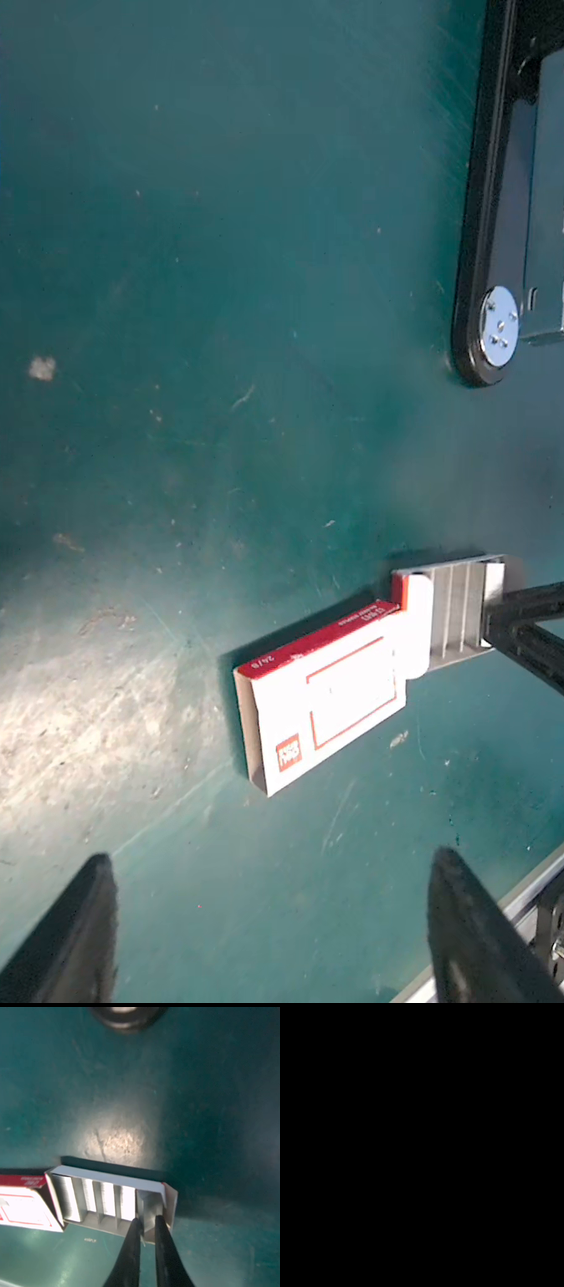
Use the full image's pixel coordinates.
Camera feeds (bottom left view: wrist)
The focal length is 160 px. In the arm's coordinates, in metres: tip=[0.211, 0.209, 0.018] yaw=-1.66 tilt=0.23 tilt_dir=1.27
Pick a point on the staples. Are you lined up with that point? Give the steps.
Staples: at (107, 1201)
Spot straight below the gripper: (142, 1225)
Offset right in the picture ≈ -0.024 m
Offset up in the picture ≈ 0.009 m
Picture right, in the arm's axes = (cos(yaw), sin(yaw)) = (cos(-1.66), sin(-1.66)) = (-0.089, -0.996)
Picture up, in the arm's axes = (-sin(yaw), cos(yaw)) = (0.996, -0.089)
Move = offset right × picture right + offset up × picture up = -0.024 × (-0.089, -0.996) + 0.009 × (0.996, -0.089) = (0.011, 0.023) m
Target = tip + move = (0.211, 0.209) + (0.011, 0.023) = (0.222, 0.232) m
Length of the move = √(0.011² + 0.023²) = 0.025 m
Lined up (within 0.02 m)? 0.025 ≥ 0.02, so no
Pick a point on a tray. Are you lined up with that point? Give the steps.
Tray: at (108, 1176)
Spot straight below the gripper: (142, 1225)
Offset right in the picture ≈ -0.022 m
Offset up in the picture ≈ 0.025 m
Picture right, in the arm's axes = (cos(yaw), sin(yaw)) = (cos(-1.66), sin(-1.66)) = (-0.089, -0.996)
Picture up, in the arm's axes = (-sin(yaw), cos(yaw)) = (0.996, -0.089)
Move = offset right × picture right + offset up × picture up = -0.022 × (-0.089, -0.996) + 0.025 × (0.996, -0.089) = (0.027, 0.020) m
Target = tip + move = (0.211, 0.209) + (0.027, 0.020) = (0.238, 0.229) m
Length of the move = √(0.027² + 0.020²) = 0.034 m
Lined up (within 0.02 m)? 0.034 ≥ 0.02, so no
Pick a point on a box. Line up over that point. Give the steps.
Box: at (16, 1203)
Spot straight below the gripper: (142, 1225)
Offset right in the picture ≈ -0.090 m
Offset up in the picture ≈ -0.001 m
Picture right, in the arm's axes = (cos(yaw), sin(yaw)) = (cos(-1.66), sin(-1.66)) = (-0.089, -0.996)
Picture up, in the arm's axes = (-sin(yaw), cos(yaw)) = (0.996, -0.089)
Move = offset right × picture right + offset up × picture up = -0.090 × (-0.089, -0.996) + (-0.001) × (0.996, -0.089) = (0.007, 0.090) m
Target = tip + move = (0.211, 0.209) + (0.007, 0.090) = (0.218, 0.299) m
Length of the move = √(0.007² + 0.090²) = 0.090 m
Lined up already (within 0.02 m)? 0.090 ≥ 0.02, so no
